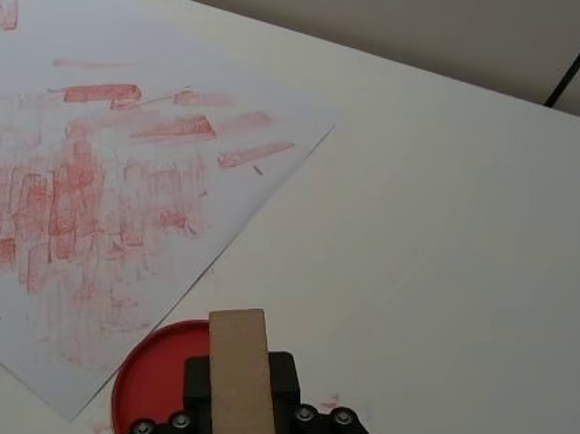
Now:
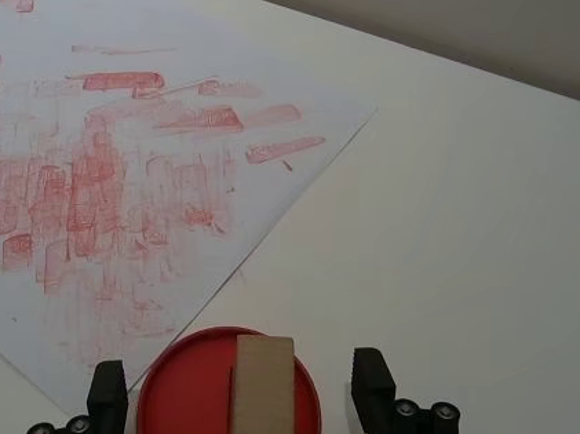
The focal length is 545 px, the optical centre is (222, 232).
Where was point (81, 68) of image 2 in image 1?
[63, 81]
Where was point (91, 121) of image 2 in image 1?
[72, 132]
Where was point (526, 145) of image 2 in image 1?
[484, 146]
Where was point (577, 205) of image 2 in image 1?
[531, 202]
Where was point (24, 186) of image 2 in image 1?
[8, 194]
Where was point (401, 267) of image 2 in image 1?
[363, 263]
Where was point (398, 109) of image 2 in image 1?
[363, 115]
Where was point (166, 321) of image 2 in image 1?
[141, 317]
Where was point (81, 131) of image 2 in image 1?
[62, 141]
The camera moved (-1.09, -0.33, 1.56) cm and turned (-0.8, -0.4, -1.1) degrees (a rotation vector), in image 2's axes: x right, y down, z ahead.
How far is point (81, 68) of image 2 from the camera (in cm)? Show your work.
Same point in image 1: (63, 81)
Lens distortion: small
Without the rotation = (63, 81) rotated by (0.8, 0.4, 1.1) degrees = (69, 70)
Disparity in x = 69 − 81 = -12 px
Pixels from centre = 69 − 222 = -153 px
Depth = (focal length × move right − pixels from centre × move ahead) ÷ disparity = (545 × (-1.09) − (-153) × 1.56) ÷ (-12) = (-594.05 − (-238.68)) ÷ (-12) = -355.37 ÷ (-12) = 29.6 cm
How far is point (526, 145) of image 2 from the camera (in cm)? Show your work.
Same point in image 1: (484, 146)
Lens distortion: small
Without the rotation = (484, 146) rotated by (0.8, 0.4, 1.1) degrees = (491, 143)
Disparity in x = 491 − 526 = -35 px
Pixels from centre = 491 − 222 = 269 px
Depth = (focal length × move right − pixels from centre × move ahead) ÷ disparity = (545 × (-1.09) − 269 × 1.56) ÷ (-35) = (-594.05 − 419.64) ÷ (-35) = -1013.69 ÷ (-35) = 29.0 cm
